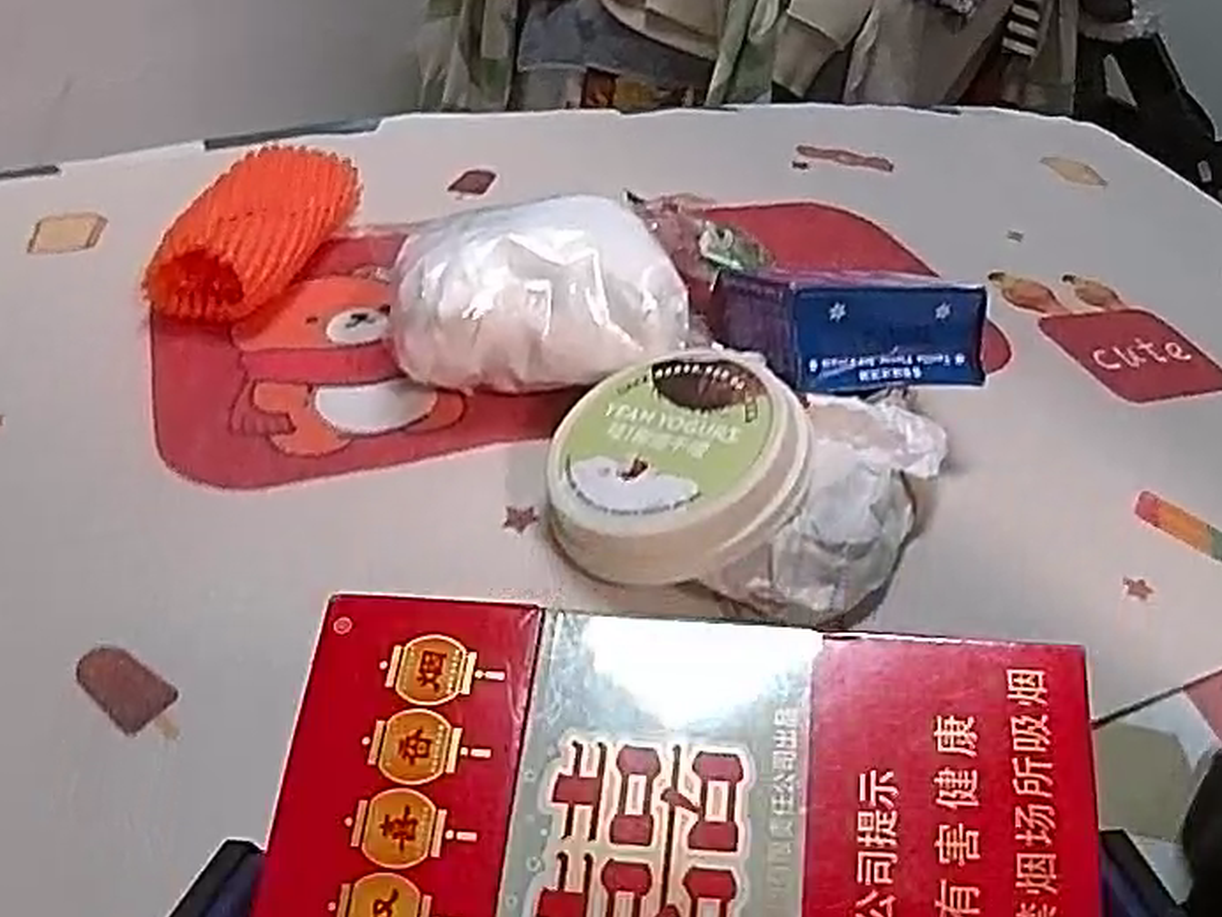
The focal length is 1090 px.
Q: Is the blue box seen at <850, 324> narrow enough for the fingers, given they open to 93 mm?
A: Yes
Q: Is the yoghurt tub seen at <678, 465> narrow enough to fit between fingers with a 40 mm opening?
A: No
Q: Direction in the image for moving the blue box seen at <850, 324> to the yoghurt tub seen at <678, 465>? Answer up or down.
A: Down
